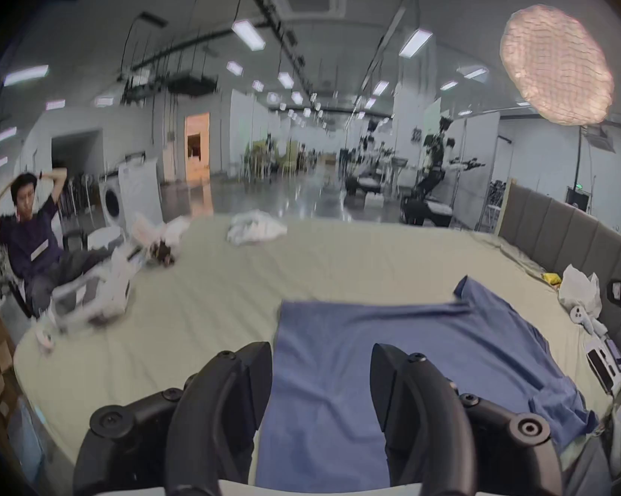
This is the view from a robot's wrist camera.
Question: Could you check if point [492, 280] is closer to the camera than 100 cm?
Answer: Yes.

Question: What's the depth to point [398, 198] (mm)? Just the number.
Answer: 3976

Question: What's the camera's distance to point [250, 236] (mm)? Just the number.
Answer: 771

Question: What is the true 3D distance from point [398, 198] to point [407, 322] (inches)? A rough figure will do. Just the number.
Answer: 160

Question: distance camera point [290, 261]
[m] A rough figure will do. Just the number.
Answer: 0.65

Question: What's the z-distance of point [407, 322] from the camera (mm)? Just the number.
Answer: 408

